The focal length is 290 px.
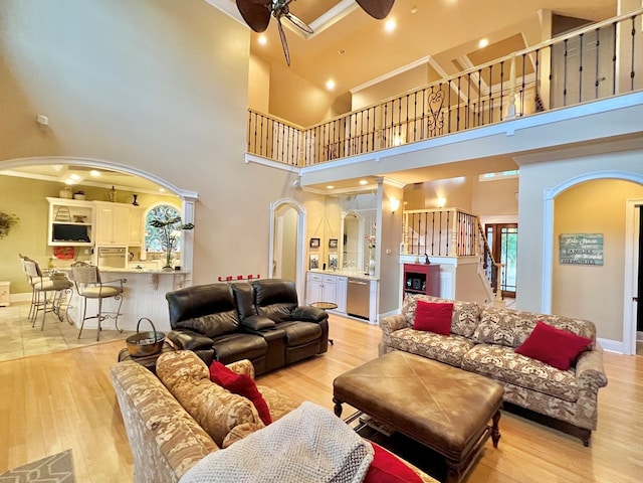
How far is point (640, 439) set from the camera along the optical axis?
2.45 m

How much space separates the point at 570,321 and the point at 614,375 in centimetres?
149

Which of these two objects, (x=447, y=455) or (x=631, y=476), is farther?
(x=631, y=476)

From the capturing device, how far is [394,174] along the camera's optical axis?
5.50 meters

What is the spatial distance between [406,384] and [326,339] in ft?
6.43

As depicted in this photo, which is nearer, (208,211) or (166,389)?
(166,389)

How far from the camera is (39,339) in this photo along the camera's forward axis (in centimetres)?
435

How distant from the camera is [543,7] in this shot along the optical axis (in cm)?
523

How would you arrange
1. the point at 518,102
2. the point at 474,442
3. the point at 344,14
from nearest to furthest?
the point at 474,442 → the point at 344,14 → the point at 518,102

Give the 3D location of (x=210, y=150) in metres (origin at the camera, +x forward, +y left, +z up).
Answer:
(5.48, 2.09, 1.72)

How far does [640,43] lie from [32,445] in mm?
8087

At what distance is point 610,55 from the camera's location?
15.7 ft

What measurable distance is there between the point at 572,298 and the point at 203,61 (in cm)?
764

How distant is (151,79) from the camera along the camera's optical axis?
4.78 metres

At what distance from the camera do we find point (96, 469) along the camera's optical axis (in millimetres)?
2020

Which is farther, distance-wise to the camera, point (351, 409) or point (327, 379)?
point (327, 379)

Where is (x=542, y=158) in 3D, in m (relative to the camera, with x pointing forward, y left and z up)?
(4.06, -3.08, 1.16)

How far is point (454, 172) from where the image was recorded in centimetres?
518

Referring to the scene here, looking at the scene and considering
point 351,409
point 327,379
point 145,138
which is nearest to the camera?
point 351,409

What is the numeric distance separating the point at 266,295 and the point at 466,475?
2.92 metres

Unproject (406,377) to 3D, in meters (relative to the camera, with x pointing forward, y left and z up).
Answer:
(2.38, -0.69, -1.11)

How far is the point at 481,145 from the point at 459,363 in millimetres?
3064

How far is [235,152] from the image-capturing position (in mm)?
5840
